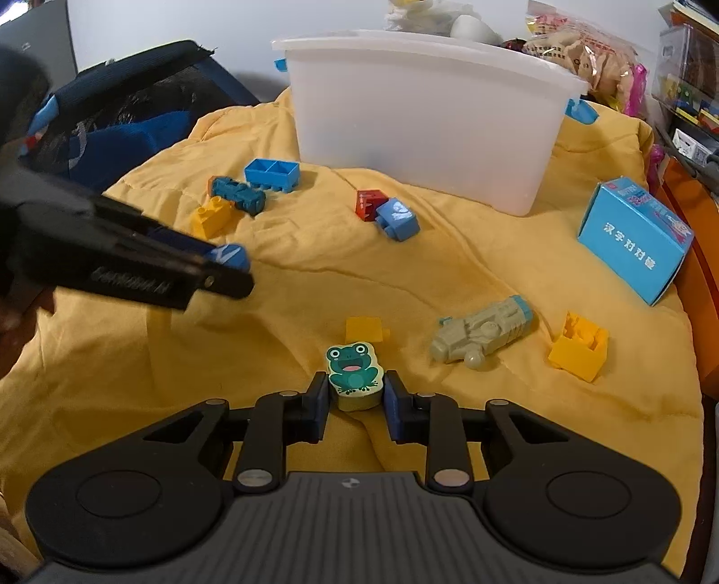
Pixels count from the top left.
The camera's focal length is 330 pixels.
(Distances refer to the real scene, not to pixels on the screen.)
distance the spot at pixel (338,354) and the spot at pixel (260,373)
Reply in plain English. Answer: About 5.3 cm.
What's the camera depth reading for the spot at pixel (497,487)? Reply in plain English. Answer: 5.1 cm from the camera.
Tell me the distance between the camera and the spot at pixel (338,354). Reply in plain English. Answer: Looks like 13.9 cm.
